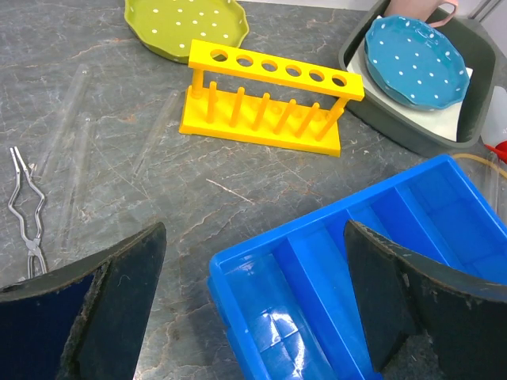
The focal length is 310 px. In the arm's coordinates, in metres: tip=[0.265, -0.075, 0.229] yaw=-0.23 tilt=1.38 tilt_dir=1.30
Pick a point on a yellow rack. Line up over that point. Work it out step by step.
Yellow rack: at (238, 116)
Going straight down, the gripper lands at: (221, 287)
Offset right in the picture ≈ 0.019 m
Offset up in the picture ≈ 0.250 m
Picture right, in the arm's axes = (cos(yaw), sin(yaw)) = (cos(-0.23), sin(-0.23)) = (0.974, -0.228)
Picture up, in the arm's axes = (-sin(yaw), cos(yaw)) = (0.228, 0.974)
Move = offset right × picture right + offset up × picture up = 0.019 × (0.974, -0.228) + 0.250 × (0.228, 0.974) = (0.076, 0.239) m
Goal = tip + move = (0.265, -0.075) + (0.076, 0.239) = (0.341, 0.164) m
Length of the move = √(0.076² + 0.239²) = 0.251 m
Lined up already (within 0.02 m)? 0.251 ≥ 0.02, so no
